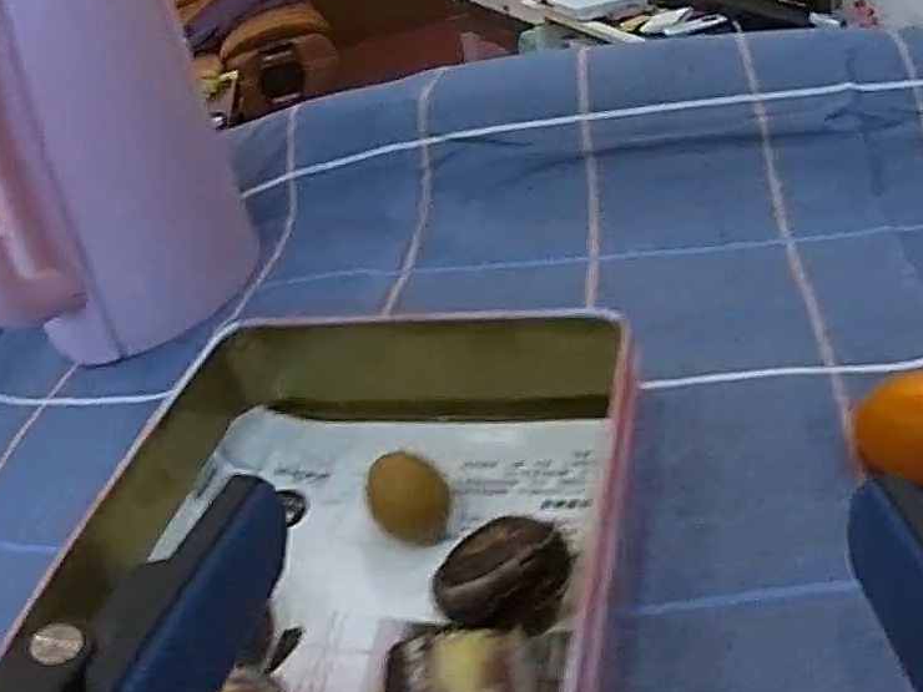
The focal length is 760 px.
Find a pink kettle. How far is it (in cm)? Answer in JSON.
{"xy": [75, 134], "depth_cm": 28.9}
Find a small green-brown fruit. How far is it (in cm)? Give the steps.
Position in the image: (408, 495)
Edge pixels: (364, 487), (450, 508)
Apparent span = √((450 − 364)² + (508 − 487)²) = 89 px
True span ≈ 2.7 cm
Depth = focal length × true span ÷ apparent span = 760 × 2.7 ÷ 89 = 23.1 cm
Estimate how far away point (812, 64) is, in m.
0.380
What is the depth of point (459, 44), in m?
3.758
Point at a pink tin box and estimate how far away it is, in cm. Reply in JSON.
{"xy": [586, 620], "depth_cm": 14.3}
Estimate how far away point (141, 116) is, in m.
0.315
